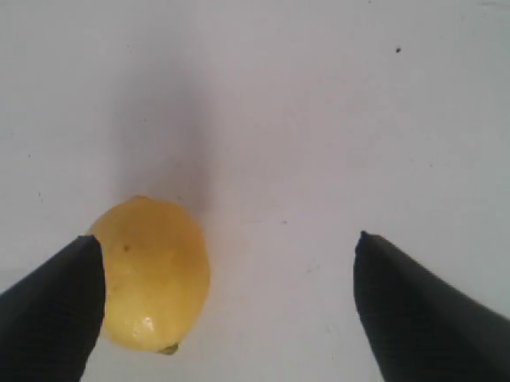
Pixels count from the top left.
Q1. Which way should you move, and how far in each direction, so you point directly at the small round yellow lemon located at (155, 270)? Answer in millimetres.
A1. Left 27 millimetres, down 28 millimetres.

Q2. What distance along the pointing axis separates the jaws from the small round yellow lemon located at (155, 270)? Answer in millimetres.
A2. Approximately 36 millimetres.

